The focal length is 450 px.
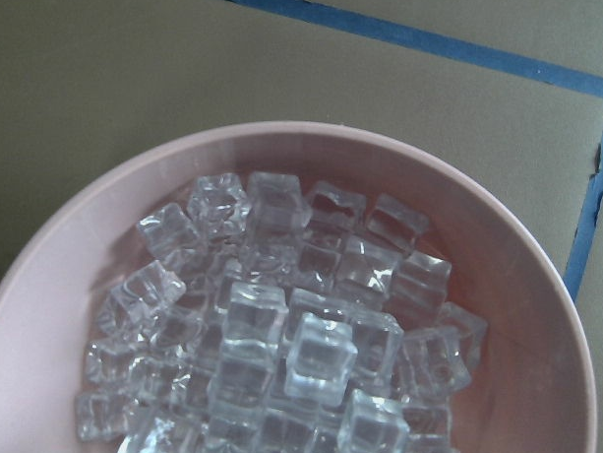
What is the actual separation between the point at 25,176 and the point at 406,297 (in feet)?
0.647

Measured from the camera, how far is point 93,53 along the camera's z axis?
0.228 metres

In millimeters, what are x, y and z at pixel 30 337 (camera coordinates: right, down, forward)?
(-95, 39, 160)

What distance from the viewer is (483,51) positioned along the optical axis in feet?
0.771

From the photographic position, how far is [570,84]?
23.8cm

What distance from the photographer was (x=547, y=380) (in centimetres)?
16.3

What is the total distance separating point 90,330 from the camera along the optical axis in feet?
0.620

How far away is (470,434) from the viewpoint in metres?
0.200

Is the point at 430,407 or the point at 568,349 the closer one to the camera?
the point at 568,349

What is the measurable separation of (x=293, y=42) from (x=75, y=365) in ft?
0.593

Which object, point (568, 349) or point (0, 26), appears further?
point (0, 26)

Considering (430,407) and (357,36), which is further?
(357,36)

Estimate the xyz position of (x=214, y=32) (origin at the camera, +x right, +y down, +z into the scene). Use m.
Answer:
(-0.044, -0.099, 0.230)

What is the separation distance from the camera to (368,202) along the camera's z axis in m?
0.185

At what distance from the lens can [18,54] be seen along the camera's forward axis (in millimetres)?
227

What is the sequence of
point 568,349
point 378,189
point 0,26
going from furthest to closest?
point 0,26
point 378,189
point 568,349

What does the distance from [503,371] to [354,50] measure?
166mm

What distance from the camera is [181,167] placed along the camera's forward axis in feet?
0.502

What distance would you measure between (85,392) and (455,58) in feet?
0.773

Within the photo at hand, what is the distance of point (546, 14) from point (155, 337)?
24.8 centimetres

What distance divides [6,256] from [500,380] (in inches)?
9.60

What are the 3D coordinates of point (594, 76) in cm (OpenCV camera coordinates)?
(15.5, -7.9, 23.8)

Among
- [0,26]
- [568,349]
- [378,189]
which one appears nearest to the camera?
[568,349]
